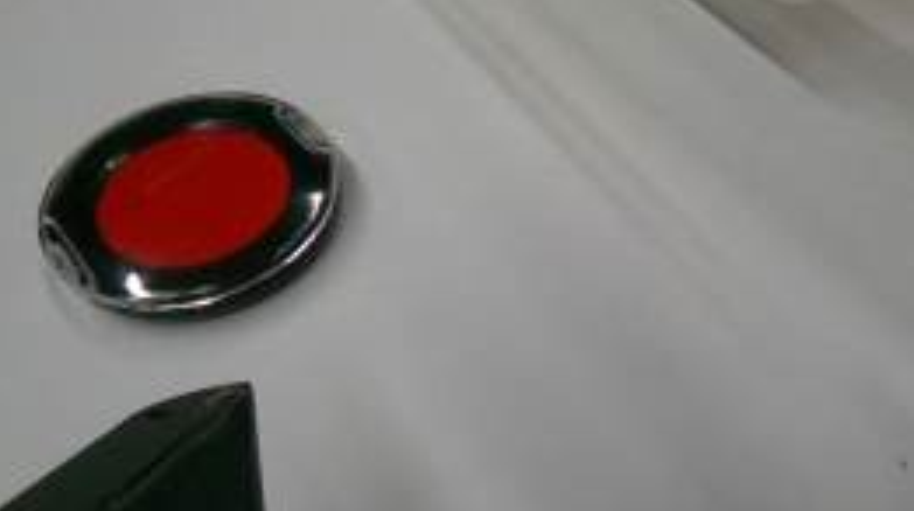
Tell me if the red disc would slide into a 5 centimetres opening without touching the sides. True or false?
True.

